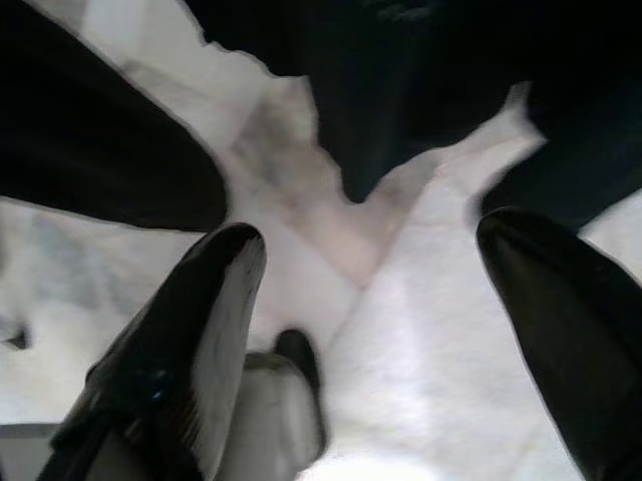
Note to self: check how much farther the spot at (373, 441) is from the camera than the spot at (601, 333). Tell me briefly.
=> by 53cm
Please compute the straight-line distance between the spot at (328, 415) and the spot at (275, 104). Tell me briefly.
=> Estimated: 49cm.
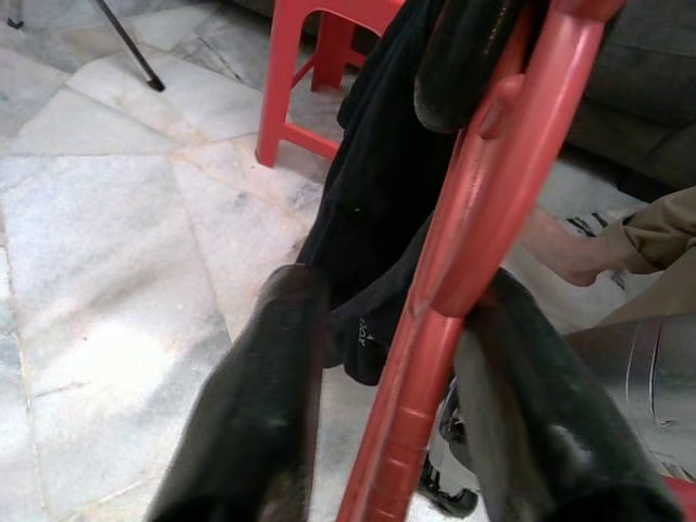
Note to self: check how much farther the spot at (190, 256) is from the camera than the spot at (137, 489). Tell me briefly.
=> by 21cm
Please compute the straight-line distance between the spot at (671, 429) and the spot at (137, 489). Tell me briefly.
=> Estimated: 66cm.
